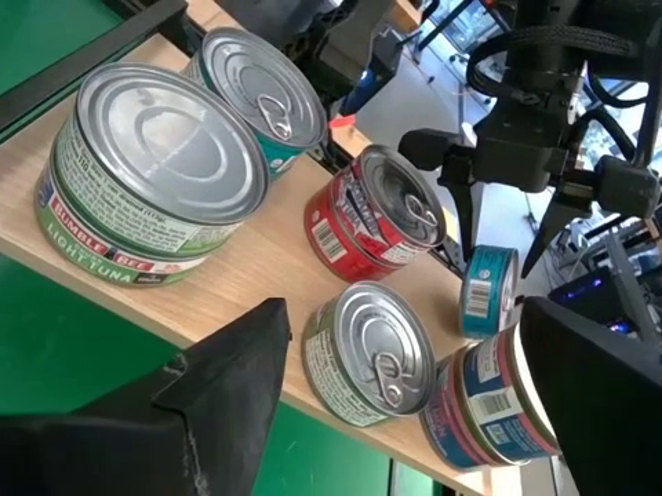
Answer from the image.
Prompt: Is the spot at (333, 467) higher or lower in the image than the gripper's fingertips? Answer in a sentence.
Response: The spot at (333, 467) is lower in the image.

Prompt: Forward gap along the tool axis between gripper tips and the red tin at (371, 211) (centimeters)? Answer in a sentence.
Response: Counting only the direction the gripper points, the red tin at (371, 211) is ahead of the jaw tips by 18.7cm.

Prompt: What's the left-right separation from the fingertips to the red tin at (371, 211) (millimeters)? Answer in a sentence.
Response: To line the gripper up with the red tin at (371, 211), it needs to move 12mm to the left.

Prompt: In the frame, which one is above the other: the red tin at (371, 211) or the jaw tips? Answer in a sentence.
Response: The red tin at (371, 211) appears above the jaw tips in the frame.

